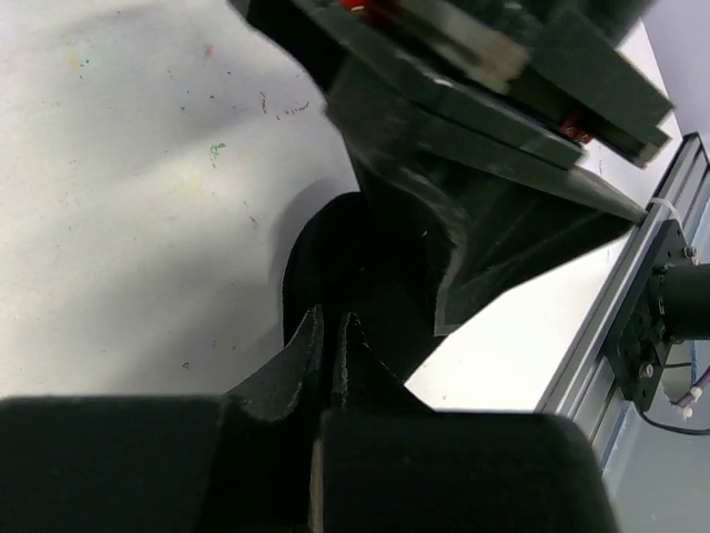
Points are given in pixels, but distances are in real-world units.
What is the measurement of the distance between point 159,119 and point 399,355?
0.391 ft

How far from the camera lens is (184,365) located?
147 millimetres

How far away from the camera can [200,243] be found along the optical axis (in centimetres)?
15.5

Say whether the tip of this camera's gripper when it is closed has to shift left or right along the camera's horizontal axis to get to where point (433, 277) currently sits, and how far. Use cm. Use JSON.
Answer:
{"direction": "right", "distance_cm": 3.2}

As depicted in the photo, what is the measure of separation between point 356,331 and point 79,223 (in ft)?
0.30

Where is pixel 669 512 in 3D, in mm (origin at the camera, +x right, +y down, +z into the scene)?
(255, 196, 347)

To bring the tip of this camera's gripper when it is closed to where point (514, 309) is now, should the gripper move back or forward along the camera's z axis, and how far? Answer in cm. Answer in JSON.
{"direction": "forward", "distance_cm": 11.3}

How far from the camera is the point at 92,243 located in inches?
5.31

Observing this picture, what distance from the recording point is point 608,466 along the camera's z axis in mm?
296

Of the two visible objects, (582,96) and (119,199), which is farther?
(119,199)

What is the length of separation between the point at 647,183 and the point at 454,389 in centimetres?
33.8

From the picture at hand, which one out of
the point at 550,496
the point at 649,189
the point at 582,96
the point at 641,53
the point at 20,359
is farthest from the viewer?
the point at 641,53

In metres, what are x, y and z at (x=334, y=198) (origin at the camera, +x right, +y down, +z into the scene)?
(-0.008, -0.031, 0.192)

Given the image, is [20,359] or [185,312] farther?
[185,312]

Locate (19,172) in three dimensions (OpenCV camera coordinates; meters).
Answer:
(-0.098, -0.028, 0.126)

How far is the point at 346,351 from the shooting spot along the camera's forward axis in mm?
104

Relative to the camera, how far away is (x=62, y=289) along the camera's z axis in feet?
0.42

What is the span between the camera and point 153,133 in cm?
15.0

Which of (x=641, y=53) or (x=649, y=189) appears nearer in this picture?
(x=649, y=189)

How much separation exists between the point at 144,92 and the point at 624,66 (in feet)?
0.47

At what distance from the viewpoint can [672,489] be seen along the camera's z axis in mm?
357

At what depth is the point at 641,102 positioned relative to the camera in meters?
0.10

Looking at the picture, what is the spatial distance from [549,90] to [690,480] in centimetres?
45.3

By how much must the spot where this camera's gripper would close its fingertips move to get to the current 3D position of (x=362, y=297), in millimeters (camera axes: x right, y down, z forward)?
(9, -8, 7)

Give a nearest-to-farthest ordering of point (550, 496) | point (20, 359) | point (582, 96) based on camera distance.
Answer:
point (550, 496)
point (582, 96)
point (20, 359)

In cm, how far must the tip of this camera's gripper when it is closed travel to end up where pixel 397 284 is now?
2.7

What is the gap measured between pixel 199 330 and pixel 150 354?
1.7 cm
